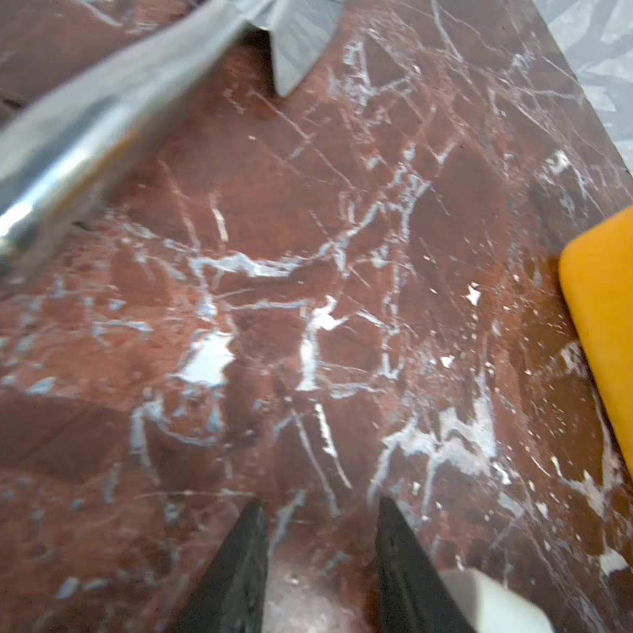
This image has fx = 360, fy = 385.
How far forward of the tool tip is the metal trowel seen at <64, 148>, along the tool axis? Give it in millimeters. 45 mm
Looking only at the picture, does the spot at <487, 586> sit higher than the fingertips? nope
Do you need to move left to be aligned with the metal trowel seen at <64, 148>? yep
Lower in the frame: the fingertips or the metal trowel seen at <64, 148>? the fingertips
